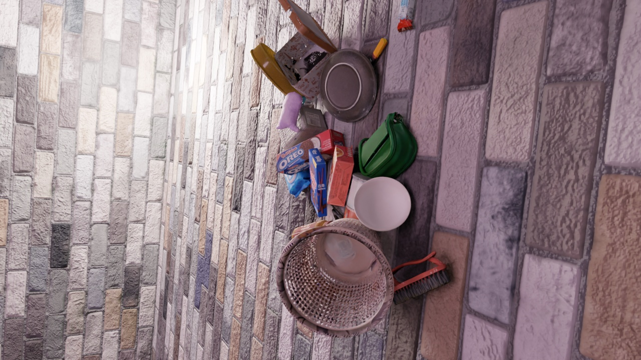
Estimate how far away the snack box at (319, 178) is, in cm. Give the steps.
Endpoints: (316, 148), (319, 217)
Physical span: about 17.5 cm
Apparent span = sqrt((319 - 316)^2 + (217 - 148)^2) = 69 px
Focal length: about 460 px
Depth = focal length * physical span / apparent span = 460 * 17.5 / 69 = 116.7 cm
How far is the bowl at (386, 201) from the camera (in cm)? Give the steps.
Endpoints: (354, 204), (411, 204)
Physical span: about 12.2 cm
Apparent span = 411 - 354 = 57 px
Depth = focal length * physical span / apparent span = 460 * 12.2 / 57 = 98.5 cm
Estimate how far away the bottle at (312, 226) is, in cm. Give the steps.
Endpoints: (291, 234), (331, 221)
Physical span: about 11.2 cm
Apparent span = sqrt((331 - 291)^2 + (234 - 221)^2) = 42 px
Depth = focal length * physical span / apparent span = 460 * 11.2 / 42 = 122.7 cm
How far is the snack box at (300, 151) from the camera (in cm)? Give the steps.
Endpoints: (276, 169), (343, 135)
Physical span: about 20.2 cm
Apparent span = sqrt((343 - 276)^2 + (169 - 135)^2) = 75 px
Depth = focal length * physical span / apparent span = 460 * 20.2 / 75 = 123.9 cm
